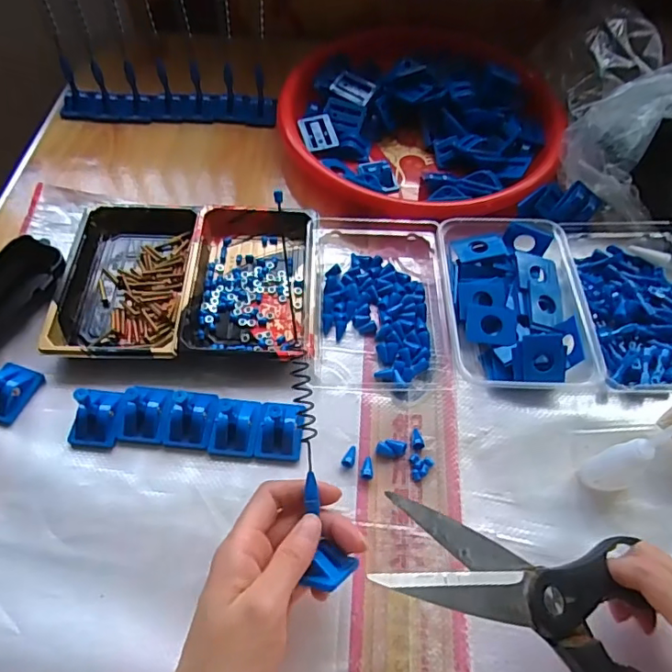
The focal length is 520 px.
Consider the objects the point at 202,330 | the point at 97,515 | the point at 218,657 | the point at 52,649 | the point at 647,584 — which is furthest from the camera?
the point at 202,330

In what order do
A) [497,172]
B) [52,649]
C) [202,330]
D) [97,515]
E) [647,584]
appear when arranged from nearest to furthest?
[647,584] < [52,649] < [97,515] < [202,330] < [497,172]

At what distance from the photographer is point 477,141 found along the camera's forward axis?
0.531 m

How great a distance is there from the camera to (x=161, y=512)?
36.3 cm

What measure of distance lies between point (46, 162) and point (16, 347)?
0.756ft

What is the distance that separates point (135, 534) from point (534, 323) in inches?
13.53

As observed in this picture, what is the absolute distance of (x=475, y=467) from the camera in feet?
1.274

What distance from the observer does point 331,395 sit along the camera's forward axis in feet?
1.368

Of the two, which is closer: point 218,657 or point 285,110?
point 218,657

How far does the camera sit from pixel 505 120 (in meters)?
0.566

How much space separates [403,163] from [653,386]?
1.065ft

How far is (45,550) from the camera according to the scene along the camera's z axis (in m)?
0.348

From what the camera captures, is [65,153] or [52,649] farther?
[65,153]

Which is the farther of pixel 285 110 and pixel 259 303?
pixel 285 110

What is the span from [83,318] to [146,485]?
171 millimetres

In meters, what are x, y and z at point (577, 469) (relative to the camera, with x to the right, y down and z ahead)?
(0.181, 0.100, 0.390)

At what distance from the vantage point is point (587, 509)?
375 mm

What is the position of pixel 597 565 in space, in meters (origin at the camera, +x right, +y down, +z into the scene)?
(0.150, 0.132, 0.300)

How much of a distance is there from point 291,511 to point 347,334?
0.575 feet

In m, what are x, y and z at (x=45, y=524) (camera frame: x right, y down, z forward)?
(-0.199, 0.129, 0.357)

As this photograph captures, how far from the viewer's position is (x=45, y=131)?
22.95 inches

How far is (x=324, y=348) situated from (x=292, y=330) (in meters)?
0.032

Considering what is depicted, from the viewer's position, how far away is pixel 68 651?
0.317 m
